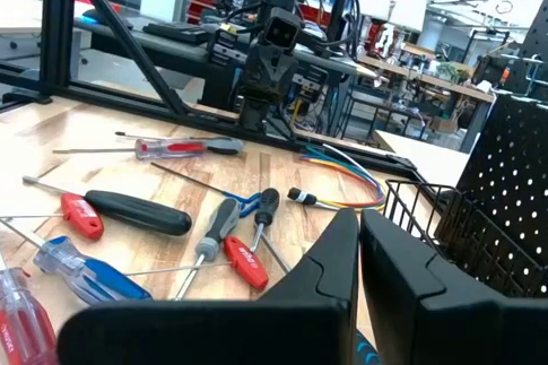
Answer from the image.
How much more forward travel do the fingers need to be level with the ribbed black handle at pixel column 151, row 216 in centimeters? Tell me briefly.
22.3 cm more.

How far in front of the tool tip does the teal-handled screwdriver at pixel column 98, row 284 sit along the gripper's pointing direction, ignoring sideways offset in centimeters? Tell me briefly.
Roughly 12.1 cm ahead of the tips.

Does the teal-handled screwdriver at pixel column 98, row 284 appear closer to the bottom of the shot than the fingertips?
Yes.

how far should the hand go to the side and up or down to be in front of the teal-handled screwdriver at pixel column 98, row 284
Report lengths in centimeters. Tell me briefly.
Translate 17.8 cm to the left and 12.1 cm down.

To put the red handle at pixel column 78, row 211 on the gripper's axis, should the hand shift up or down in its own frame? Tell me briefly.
Move the gripper down.

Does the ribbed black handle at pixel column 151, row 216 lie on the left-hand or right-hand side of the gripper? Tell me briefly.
Left, I think.

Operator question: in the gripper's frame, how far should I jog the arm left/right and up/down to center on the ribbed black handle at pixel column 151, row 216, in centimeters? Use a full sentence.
The gripper should go 18.4 cm to the left and 12.1 cm down.

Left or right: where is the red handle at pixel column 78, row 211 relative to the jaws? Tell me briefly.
My answer: left.

